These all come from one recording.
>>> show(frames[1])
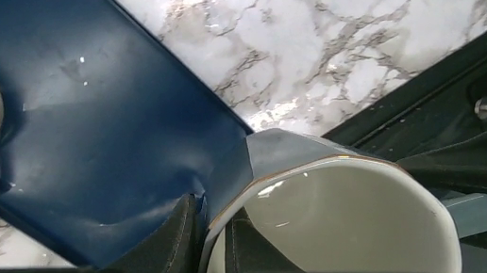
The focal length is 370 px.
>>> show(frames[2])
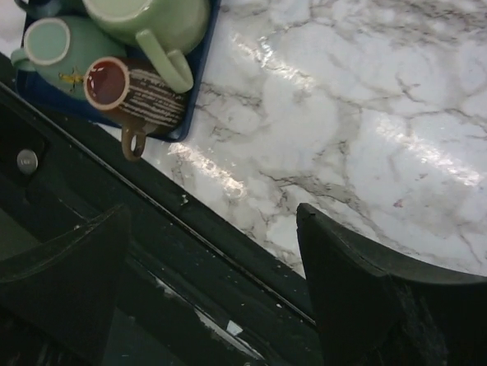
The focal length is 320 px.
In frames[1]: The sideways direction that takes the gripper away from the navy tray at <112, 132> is right.
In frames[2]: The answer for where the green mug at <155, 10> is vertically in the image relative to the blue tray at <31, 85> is up.
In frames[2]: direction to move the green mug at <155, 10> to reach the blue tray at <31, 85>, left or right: left
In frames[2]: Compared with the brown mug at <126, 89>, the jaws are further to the right in the image.
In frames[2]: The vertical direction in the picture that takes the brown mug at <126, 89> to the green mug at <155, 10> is up.
